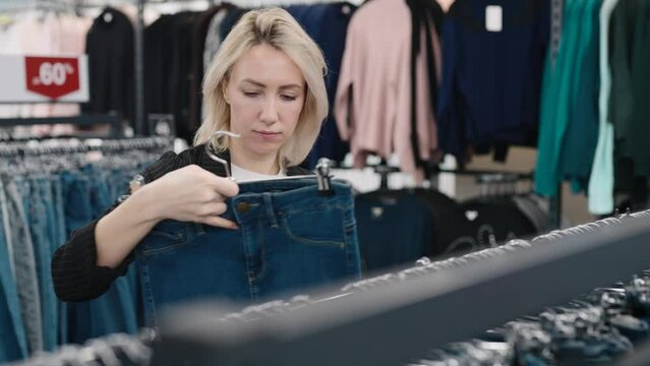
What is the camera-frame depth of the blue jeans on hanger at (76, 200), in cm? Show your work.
Edges: (64, 171), (71, 234)
Real size across the view ≈ 22.1 cm
Size in pixels = sqrt((71 - 64)^2 + (234 - 171)^2) = 63 px
Focal length ≈ 870 px
Distance = focal length * real size / size in pixels = 870 * 22.1 / 63 = 305.2 cm
